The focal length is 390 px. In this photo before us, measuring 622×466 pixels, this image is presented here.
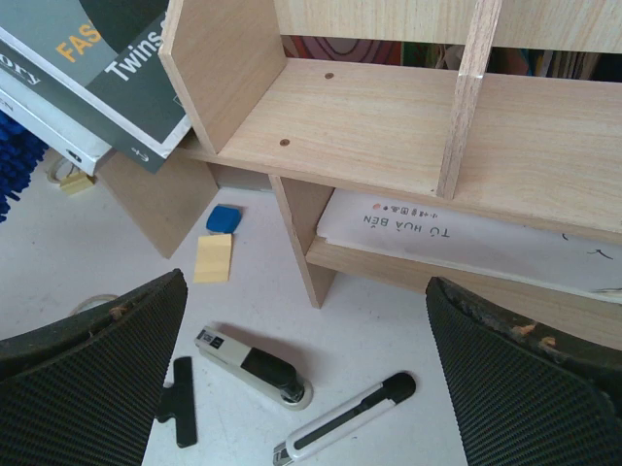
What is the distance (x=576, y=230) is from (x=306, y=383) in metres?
0.308

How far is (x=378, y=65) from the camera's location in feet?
1.158

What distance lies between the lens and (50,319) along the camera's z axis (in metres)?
0.547

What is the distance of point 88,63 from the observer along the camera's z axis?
0.264m

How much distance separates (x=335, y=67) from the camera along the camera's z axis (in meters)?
0.362

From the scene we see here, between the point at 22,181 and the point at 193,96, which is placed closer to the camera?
the point at 193,96

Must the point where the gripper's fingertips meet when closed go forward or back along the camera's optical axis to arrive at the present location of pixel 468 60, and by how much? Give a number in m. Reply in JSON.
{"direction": "forward", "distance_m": 0.031}

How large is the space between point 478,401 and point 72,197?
0.777 m

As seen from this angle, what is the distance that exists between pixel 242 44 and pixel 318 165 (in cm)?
12.0

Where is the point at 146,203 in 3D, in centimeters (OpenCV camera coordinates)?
(-21.8, -4.5, 51.2)

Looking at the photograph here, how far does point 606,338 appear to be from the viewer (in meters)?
0.304

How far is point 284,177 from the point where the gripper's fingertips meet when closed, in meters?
0.168

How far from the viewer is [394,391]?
0.407m

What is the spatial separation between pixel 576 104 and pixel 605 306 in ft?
0.539

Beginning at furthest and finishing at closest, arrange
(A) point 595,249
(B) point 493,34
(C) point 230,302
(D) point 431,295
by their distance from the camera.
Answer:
(C) point 230,302
(A) point 595,249
(B) point 493,34
(D) point 431,295

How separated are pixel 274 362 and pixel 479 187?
0.268 metres

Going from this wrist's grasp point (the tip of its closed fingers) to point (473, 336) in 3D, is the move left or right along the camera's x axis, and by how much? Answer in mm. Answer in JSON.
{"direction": "right", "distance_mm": 48}

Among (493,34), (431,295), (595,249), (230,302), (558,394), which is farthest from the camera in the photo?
(230,302)

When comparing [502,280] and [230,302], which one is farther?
[230,302]

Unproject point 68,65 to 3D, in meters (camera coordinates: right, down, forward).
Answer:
(-0.163, -0.116, 0.257)

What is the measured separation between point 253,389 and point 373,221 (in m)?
0.239

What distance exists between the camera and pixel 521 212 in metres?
0.234

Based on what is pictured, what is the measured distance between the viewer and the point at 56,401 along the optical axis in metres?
0.074

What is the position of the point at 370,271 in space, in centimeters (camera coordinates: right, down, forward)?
(5.9, 3.3, 37.6)

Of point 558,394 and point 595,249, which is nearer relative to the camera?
point 558,394

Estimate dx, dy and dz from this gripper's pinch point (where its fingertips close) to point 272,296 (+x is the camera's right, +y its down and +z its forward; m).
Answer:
(-0.048, 0.062, 0.365)

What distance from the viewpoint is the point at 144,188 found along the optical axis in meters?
0.502
